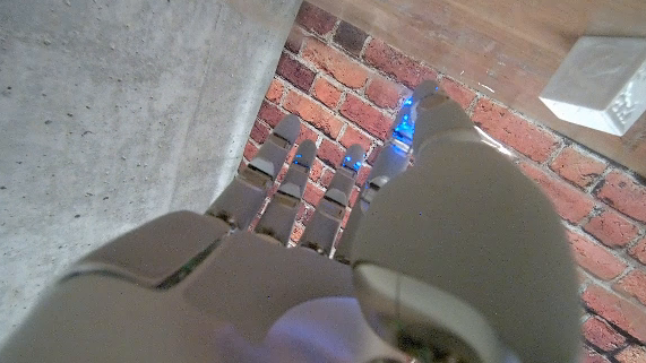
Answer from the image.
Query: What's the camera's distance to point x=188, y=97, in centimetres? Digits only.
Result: 62.0
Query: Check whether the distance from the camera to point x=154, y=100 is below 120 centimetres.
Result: yes
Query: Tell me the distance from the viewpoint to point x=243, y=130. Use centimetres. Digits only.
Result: 83.4
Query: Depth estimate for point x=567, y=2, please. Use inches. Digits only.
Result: 7.6
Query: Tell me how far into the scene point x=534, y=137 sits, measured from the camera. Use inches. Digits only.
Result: 21.7
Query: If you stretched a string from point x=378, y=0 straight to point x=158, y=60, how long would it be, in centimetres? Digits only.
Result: 43.1
